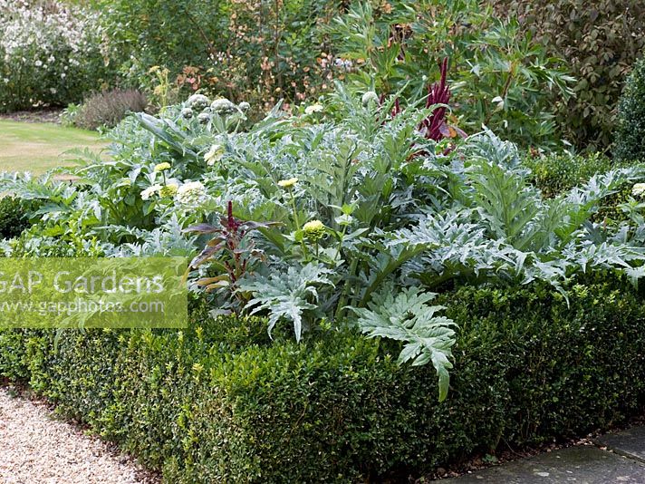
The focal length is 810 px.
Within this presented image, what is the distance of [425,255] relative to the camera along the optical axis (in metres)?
3.62

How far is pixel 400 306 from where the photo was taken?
126 inches

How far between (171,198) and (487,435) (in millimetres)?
1858

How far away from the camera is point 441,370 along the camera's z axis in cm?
278

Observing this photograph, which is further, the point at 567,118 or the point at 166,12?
the point at 166,12

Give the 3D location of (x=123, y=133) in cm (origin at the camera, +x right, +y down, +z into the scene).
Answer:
(-130, -71, 535)

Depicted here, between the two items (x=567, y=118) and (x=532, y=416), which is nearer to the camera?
(x=532, y=416)

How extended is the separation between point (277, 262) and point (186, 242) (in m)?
0.45

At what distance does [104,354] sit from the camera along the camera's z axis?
3.41m

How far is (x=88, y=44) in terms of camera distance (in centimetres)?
1436

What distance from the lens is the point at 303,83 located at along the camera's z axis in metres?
10.2

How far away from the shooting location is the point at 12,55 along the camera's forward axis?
45.3 feet

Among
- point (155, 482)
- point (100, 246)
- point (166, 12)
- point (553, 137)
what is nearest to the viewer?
point (155, 482)

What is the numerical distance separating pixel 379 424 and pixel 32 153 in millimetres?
7636

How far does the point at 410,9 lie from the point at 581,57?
1.80 m

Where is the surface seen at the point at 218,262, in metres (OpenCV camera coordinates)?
(-0.43, 0.08, 3.36)

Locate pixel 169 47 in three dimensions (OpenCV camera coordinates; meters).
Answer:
(-2.01, -2.56, 10.75)

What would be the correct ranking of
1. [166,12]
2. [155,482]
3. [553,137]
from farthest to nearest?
[166,12], [553,137], [155,482]

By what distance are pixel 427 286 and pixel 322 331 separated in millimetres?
622

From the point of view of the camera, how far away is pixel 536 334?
3254 mm

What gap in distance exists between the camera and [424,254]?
3.61m

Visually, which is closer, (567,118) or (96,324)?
(96,324)

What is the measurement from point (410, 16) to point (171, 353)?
4.27m
